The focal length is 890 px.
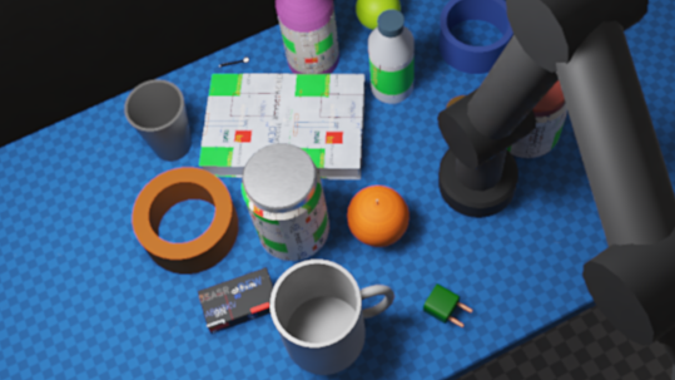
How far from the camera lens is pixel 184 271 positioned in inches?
39.56

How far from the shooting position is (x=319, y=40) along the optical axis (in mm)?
1047

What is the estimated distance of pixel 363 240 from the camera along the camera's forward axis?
0.979 metres

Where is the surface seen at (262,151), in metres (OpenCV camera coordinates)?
(-0.078, -0.040, 0.918)

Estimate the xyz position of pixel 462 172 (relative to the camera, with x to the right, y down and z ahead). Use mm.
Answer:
(137, -19, 977)

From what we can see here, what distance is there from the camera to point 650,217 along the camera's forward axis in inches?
23.61

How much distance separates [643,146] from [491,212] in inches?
15.96

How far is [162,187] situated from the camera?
39.80 inches

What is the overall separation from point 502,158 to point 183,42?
30.14 inches

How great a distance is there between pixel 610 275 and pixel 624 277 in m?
0.012

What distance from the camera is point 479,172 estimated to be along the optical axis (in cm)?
95.6

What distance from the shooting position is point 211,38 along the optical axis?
1557 mm

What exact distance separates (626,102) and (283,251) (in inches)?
18.54

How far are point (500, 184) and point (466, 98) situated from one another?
0.143m

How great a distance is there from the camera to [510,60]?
728 millimetres

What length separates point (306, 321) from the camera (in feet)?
3.201

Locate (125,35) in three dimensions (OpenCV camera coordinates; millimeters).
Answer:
(-348, -253, 1451)
